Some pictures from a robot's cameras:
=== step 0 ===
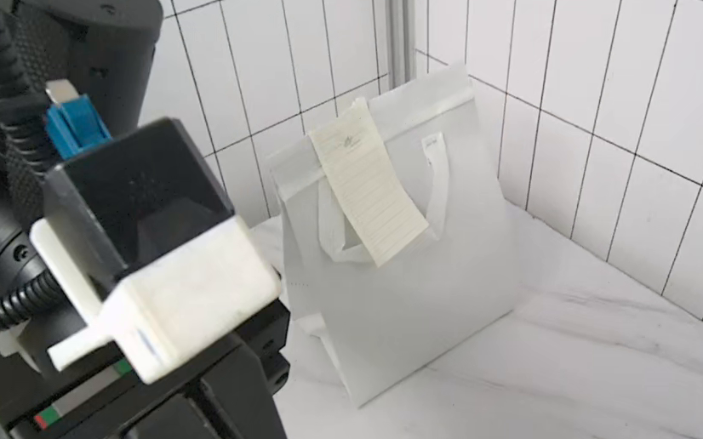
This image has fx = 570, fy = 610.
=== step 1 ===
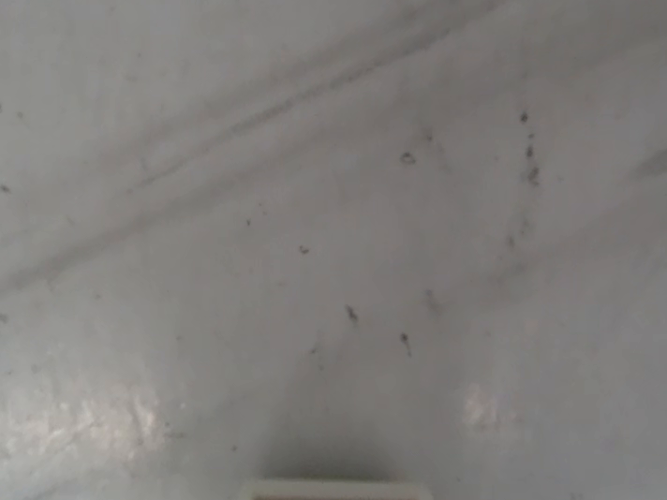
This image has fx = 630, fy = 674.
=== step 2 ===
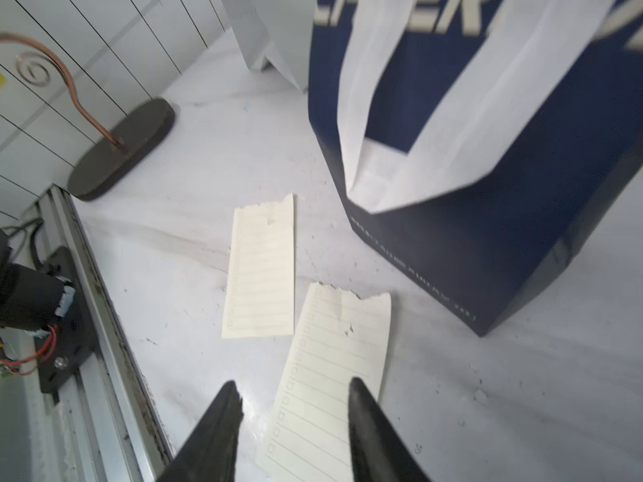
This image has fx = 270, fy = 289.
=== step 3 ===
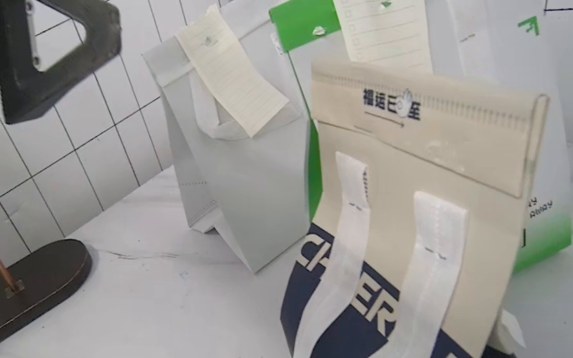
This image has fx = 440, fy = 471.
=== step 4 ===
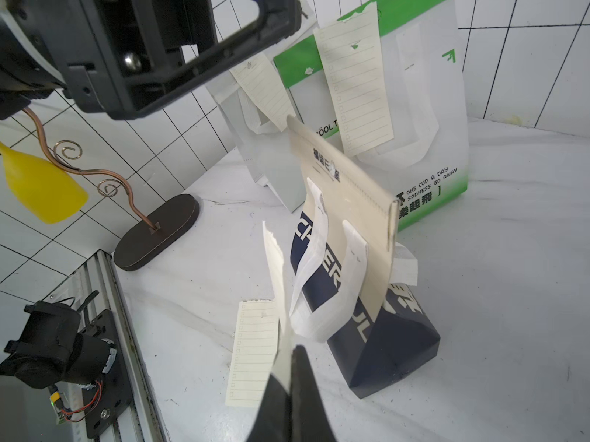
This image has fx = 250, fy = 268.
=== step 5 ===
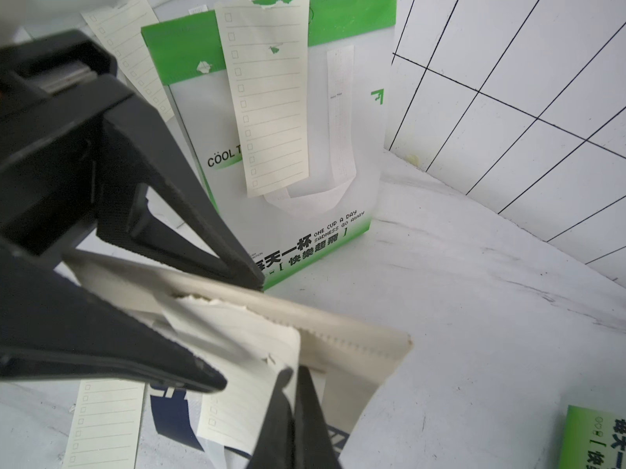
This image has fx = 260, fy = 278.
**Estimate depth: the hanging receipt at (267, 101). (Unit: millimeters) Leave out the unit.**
210

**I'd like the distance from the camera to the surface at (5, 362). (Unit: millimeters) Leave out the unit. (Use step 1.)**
100

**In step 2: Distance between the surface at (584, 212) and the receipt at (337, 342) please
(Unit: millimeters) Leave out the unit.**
155

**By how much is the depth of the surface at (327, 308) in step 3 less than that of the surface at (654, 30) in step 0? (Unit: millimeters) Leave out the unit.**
314

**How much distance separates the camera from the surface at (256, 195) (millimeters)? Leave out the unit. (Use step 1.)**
93

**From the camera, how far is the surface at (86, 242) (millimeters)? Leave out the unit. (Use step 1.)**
95

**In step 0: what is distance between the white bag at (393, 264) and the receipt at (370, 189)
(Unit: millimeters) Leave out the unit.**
72

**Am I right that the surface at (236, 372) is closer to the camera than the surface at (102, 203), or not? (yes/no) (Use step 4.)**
Yes

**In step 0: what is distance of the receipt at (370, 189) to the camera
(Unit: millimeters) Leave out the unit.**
539

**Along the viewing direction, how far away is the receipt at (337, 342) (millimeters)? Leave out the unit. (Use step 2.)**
208

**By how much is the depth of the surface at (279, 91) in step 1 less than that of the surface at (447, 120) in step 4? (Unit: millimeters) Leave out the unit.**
229

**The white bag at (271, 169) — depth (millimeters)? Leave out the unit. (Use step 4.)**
439

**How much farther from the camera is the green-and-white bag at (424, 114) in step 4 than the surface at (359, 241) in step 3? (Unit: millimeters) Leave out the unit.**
68

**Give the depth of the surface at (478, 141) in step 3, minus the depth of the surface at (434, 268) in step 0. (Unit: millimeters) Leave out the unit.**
-414

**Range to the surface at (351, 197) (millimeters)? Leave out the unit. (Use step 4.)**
135

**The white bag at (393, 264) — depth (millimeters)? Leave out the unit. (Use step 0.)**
554

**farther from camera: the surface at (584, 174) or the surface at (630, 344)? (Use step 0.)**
surface at (584, 174)

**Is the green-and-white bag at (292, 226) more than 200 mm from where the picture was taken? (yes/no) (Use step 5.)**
Yes

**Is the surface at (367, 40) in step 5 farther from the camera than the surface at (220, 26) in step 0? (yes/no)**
No

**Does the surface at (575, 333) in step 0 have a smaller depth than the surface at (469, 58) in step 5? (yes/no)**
No

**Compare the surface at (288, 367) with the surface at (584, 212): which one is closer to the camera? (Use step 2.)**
surface at (584, 212)

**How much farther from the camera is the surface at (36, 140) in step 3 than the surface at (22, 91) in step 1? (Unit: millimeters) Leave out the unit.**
528

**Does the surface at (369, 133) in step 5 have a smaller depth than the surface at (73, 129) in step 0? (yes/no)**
No

